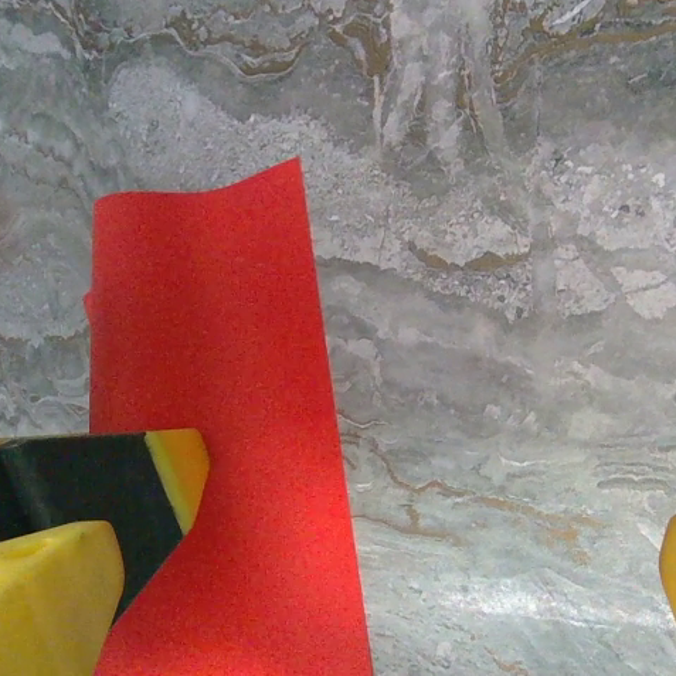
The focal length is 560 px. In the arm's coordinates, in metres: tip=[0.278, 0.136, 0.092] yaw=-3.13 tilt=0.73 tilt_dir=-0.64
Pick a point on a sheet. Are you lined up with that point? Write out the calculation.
Sheet: pixel (214, 421)
Going straight down, the gripper lands at: (551, 451)
Error right in the picture ≈ -0.139 m
Error up in the picture ≈ -0.001 m
Picture right, in the arm's axes = (cos(yaw), sin(yaw)) = (cos(-3.13), sin(-3.13)) = (-1.000, -0.012)
Picture up, in the arm's axes = (-sin(yaw), cos(yaw)) = (0.012, -1.000)
Move = error right · picture right + error up · picture up = -0.139 · (-1.000, -0.012) + (-0.001) · (0.012, -1.000) = (0.139, 0.003) m
Target = tip + move = (0.278, 0.136) + (0.139, 0.003) = (0.417, 0.139) m
Length of the move = √(0.139² + 0.003²) = 0.139 m
Lined up (within 0.02 m)? 0.139 ≥ 0.02, so no
